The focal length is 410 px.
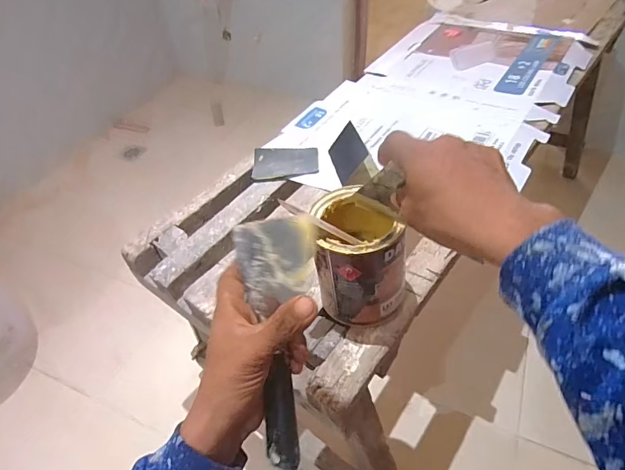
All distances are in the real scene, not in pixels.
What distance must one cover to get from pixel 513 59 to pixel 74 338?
1.327 meters

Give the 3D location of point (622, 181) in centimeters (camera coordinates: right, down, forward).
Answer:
(108.6, -18.9, 143.2)

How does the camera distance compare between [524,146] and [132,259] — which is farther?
[524,146]

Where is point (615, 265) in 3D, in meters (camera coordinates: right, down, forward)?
(0.156, 0.016, 0.211)

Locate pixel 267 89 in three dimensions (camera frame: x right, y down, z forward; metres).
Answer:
(-0.238, -0.768, 2.166)

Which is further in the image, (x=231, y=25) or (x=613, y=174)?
(x=231, y=25)

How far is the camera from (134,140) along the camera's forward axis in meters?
1.925

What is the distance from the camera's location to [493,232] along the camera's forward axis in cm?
25.0

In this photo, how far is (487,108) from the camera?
80.6 cm

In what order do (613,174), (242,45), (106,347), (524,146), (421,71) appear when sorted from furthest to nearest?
(242,45), (613,174), (106,347), (421,71), (524,146)

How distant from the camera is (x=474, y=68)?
93.8 cm

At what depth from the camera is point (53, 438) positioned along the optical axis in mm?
1048

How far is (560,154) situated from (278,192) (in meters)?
1.249

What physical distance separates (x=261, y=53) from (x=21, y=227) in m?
1.302

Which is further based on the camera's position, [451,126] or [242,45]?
[242,45]

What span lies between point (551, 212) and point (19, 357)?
1326mm

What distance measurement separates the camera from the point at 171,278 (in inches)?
23.78

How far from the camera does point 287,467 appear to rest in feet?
1.067

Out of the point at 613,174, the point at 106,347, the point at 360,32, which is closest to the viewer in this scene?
the point at 106,347

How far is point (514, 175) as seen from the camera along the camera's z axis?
679mm

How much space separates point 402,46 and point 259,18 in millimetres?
1121

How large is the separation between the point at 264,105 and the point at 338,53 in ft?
1.435

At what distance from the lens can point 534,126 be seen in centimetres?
75.4
